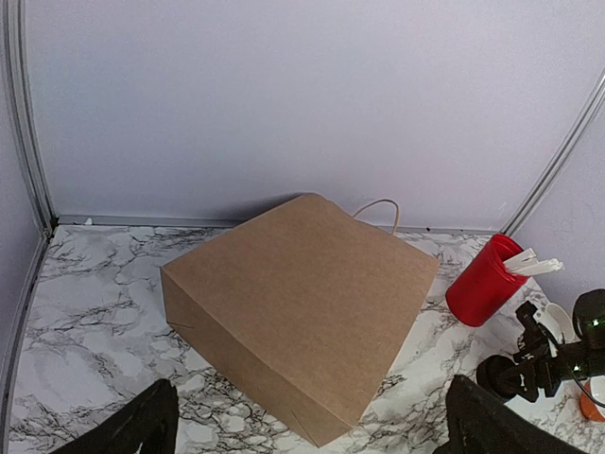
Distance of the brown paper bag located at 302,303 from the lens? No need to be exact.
It's about 14 inches away.

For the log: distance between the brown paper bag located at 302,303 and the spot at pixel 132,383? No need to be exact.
That's roughly 9 inches.

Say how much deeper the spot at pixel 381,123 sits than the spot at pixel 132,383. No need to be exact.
Around 8 inches deeper.

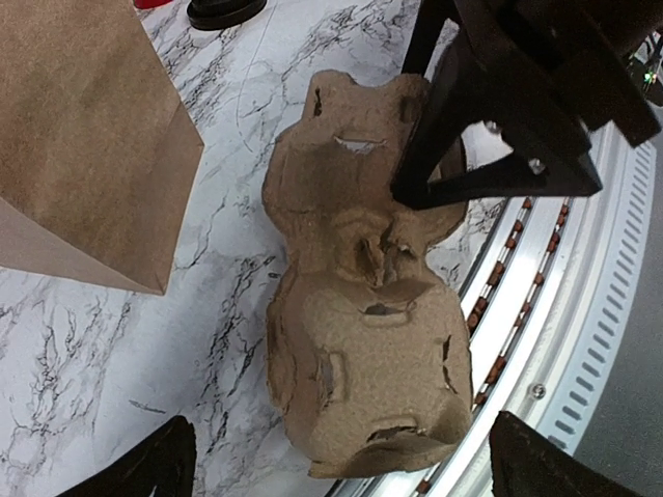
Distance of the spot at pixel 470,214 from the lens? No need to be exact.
It's about 9 inches away.

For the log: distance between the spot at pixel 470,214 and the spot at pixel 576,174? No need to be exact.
That's roughly 5 inches.

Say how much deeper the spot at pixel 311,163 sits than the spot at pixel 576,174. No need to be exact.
Around 2 inches deeper.

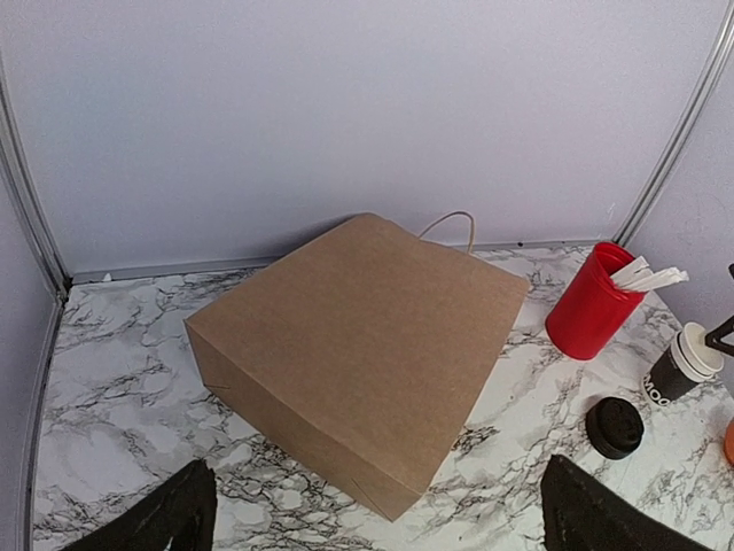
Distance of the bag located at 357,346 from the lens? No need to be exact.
It's about 14 inches away.

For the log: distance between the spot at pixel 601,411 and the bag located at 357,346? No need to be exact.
That's roughly 14 inches.

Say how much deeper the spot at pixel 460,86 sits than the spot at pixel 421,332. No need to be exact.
Around 4 inches deeper.

